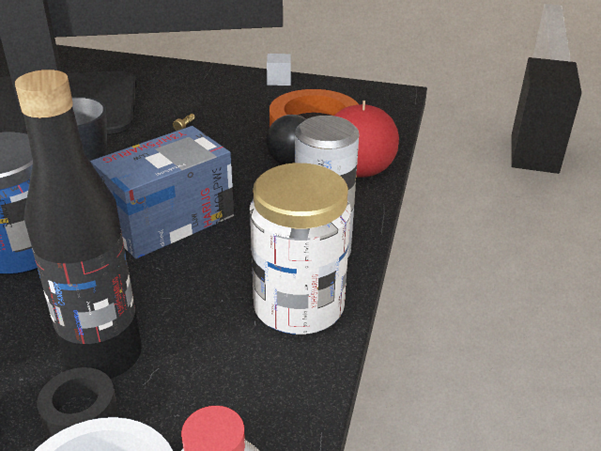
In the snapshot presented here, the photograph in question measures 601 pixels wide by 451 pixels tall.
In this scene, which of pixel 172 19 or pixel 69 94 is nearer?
pixel 69 94

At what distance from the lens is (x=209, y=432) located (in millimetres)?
331

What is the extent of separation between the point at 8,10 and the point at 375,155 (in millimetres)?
446

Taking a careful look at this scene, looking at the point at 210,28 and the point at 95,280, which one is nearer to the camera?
the point at 95,280

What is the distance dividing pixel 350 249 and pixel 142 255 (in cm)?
19.4

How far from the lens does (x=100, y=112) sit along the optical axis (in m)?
0.712

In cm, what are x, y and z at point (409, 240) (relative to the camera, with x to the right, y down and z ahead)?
(32.5, 4.3, 204.0)

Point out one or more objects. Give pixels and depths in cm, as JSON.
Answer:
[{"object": "bottle", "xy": [75, 235], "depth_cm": 44.1}, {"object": "jar", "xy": [300, 247], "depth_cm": 50.2}]

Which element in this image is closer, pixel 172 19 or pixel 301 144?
pixel 301 144

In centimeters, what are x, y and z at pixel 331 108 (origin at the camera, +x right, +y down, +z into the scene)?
(4.0, -14.8, 87.1)

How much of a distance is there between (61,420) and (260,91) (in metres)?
0.569

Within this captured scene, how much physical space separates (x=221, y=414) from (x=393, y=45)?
3.116 m

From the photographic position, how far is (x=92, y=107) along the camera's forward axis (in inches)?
28.33

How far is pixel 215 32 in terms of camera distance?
11.084 ft

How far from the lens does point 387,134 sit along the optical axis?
2.346ft

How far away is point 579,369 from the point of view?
163.7 cm

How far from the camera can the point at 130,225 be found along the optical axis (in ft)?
2.016

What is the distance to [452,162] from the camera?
240.6cm
